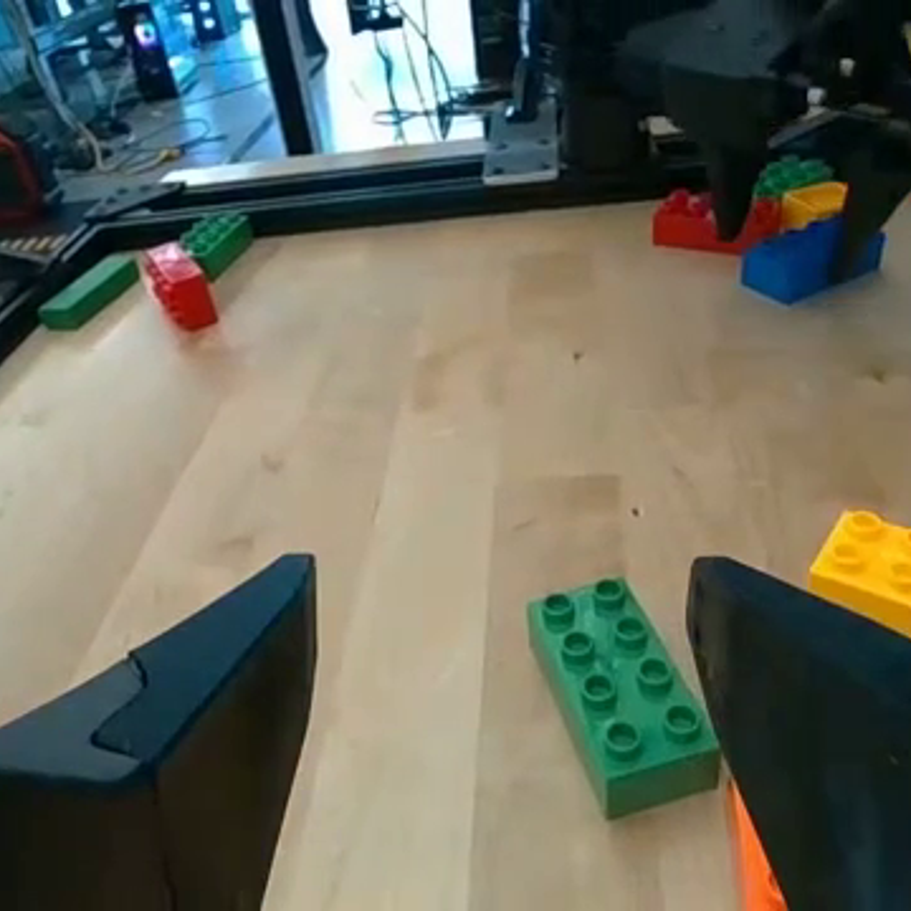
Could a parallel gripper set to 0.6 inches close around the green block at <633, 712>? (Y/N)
N.
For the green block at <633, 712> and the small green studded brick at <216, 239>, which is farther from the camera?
The small green studded brick.
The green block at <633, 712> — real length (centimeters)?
Roughly 6.4 centimeters.
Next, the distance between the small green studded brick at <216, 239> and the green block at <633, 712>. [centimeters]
Roughly 43.5 centimeters.
